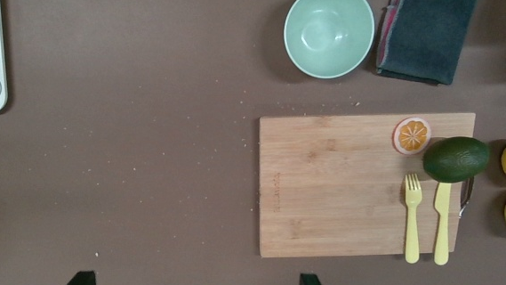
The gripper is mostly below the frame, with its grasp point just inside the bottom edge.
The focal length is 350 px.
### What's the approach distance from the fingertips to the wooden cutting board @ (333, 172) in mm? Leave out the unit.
380

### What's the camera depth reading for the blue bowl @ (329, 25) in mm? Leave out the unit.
489

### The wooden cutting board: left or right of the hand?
right

